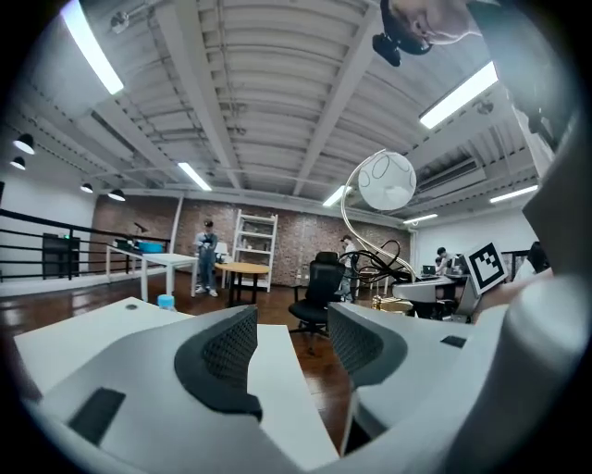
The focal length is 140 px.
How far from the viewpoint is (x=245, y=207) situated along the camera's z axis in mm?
4238

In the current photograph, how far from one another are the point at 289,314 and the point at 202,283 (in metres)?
2.069

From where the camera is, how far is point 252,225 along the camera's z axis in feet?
13.767

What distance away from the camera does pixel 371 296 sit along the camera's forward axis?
3.621 metres

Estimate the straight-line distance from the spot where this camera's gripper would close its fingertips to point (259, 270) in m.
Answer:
2.259

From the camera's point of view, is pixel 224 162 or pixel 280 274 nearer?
pixel 224 162

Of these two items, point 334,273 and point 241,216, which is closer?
point 334,273

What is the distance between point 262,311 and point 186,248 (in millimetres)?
3304

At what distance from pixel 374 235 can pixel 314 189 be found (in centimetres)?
303.4

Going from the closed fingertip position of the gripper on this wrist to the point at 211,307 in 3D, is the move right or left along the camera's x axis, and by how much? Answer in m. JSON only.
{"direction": "left", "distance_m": 1.416}

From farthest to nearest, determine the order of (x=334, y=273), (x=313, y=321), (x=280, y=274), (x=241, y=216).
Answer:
(x=280, y=274) → (x=241, y=216) → (x=334, y=273) → (x=313, y=321)

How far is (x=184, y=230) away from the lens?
3.809 meters

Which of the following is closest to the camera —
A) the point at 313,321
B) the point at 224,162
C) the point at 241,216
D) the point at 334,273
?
the point at 313,321

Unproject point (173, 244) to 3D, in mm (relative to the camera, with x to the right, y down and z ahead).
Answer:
(-3783, 328, 3629)

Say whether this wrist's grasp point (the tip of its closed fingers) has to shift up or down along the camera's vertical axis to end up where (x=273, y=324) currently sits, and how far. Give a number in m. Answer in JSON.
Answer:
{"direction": "down", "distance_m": 1.308}

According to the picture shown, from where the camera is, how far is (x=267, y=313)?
2.250m

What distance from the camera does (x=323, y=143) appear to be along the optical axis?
6.098ft

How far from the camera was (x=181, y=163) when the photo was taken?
2.024m

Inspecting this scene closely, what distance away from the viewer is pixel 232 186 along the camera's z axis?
410.5 centimetres

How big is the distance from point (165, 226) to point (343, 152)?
551.2 cm

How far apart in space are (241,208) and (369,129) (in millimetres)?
3848

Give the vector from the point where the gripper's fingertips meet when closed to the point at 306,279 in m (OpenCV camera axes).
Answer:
(0.416, 1.369, 4.215)

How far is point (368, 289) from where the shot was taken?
4.502 m

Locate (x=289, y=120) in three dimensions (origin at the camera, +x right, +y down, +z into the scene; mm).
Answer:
(-50, -1751, 1807)

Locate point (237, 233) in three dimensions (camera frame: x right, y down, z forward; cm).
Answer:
(-145.0, -2.0, 348.1)

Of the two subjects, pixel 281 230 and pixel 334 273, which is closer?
pixel 334 273

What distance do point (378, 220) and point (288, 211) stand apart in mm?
3543
